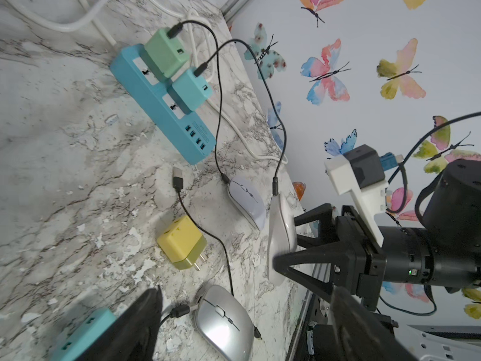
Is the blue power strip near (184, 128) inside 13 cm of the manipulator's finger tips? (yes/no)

no

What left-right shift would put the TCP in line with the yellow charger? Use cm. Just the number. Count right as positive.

-6.8

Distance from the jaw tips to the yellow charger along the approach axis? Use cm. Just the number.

11.9

